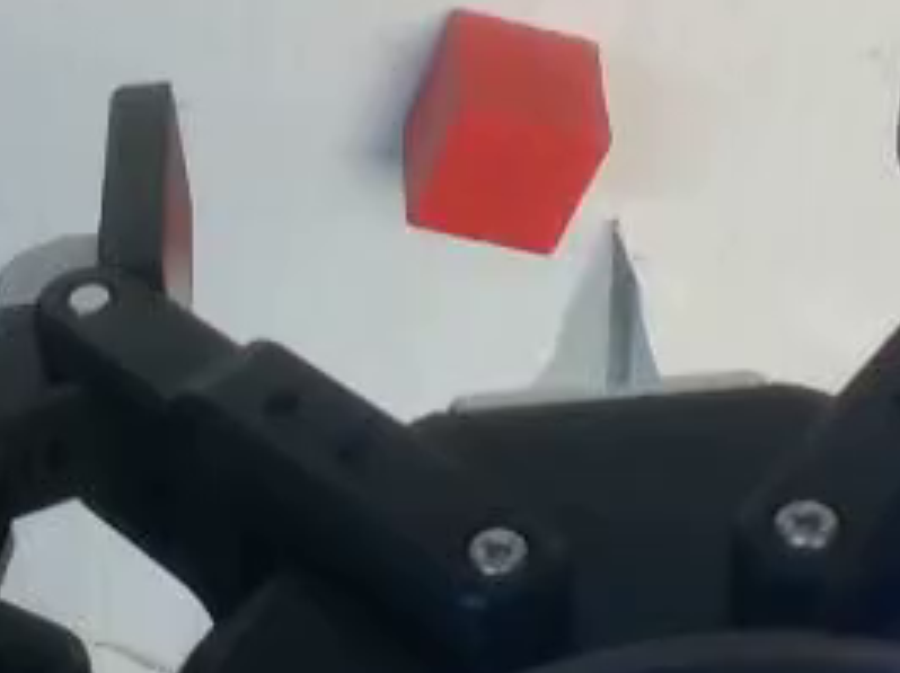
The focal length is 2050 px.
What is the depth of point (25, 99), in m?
0.664
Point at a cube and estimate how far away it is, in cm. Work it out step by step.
Location: (505, 130)
Edges: (483, 238), (533, 28)
Apparent span = √((533 - 483)² + (238 - 28)²) = 216 px
True span ≈ 6.7 cm
Depth = focal length · true span / apparent span = 2050 · 6.7 / 216 = 63.6 cm
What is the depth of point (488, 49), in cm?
62.3
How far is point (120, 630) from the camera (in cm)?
85.6
